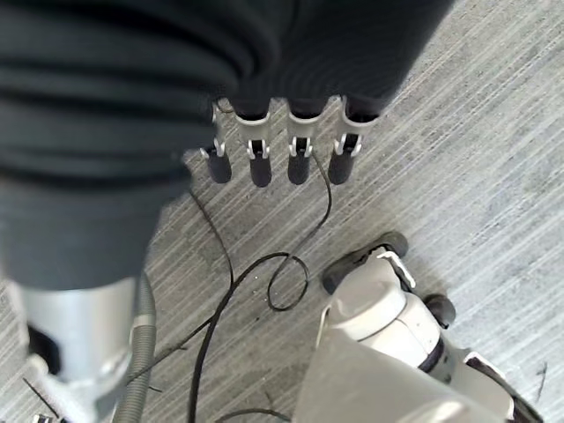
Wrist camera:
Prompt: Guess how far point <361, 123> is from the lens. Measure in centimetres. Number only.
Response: 12.9

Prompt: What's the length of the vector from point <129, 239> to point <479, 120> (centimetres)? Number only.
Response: 63.2

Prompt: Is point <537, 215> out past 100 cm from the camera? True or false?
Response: False

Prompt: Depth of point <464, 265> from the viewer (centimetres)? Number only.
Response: 52.8

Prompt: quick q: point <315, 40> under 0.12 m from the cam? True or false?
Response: True

